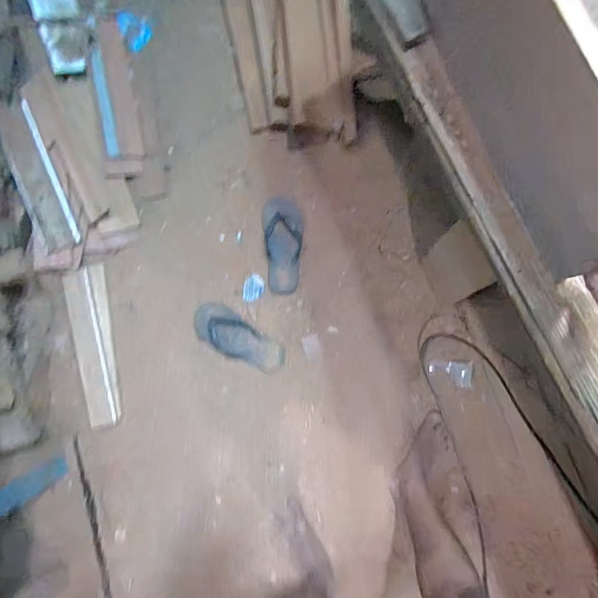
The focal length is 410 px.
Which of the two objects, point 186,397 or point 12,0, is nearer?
point 186,397

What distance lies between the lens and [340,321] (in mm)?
1151

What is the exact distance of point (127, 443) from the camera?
1.151m

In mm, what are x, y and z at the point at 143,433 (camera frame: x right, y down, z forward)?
(-443, 384, 1160)

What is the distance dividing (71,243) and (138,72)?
59.1 centimetres

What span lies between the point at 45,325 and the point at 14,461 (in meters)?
0.397

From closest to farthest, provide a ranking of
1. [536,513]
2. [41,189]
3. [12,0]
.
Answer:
[536,513], [41,189], [12,0]

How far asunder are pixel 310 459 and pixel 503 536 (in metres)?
0.533

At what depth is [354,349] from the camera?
44.99 inches

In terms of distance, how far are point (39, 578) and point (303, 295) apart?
0.973 meters

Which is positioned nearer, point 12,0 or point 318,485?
point 318,485

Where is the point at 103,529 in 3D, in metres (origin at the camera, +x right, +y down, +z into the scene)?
(-0.536, 0.633, 1.120)

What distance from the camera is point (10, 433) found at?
93.0 cm

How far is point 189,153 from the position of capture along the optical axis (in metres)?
1.263

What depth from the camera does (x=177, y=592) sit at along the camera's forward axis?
115.4cm

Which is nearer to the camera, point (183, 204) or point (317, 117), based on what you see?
point (317, 117)

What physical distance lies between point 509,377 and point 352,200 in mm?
629

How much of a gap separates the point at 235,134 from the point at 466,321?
85.4cm

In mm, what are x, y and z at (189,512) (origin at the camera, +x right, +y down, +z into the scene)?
(-310, 603, 1150)

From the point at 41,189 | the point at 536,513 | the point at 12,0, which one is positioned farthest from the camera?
the point at 12,0

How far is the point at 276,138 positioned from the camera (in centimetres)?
121.5

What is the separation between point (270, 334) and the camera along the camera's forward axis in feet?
3.759

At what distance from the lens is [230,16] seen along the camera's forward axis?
4.239 feet
